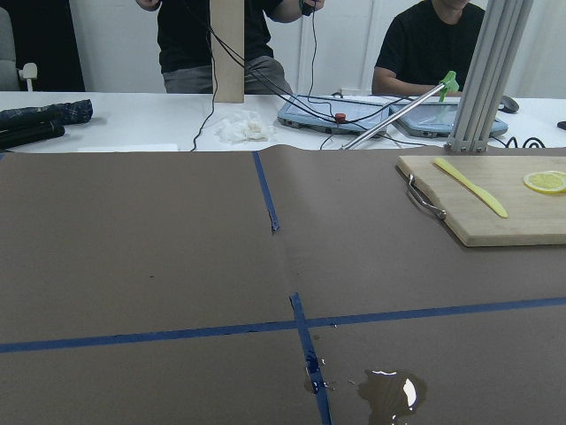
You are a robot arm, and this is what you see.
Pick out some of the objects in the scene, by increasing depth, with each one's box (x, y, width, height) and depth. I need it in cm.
- blue tape strip: [290, 293, 42, 132], 33.7 cm
- blue tape strip: [252, 151, 27, 81], 52.4 cm
- wooden cutting board: [397, 156, 169, 91], 54.6 cm
- yellow plastic knife: [433, 158, 76, 60], 58.7 cm
- lemon slice: [524, 171, 42, 23], 62.8 cm
- crumpled white tissue: [216, 110, 58, 33], 103.4 cm

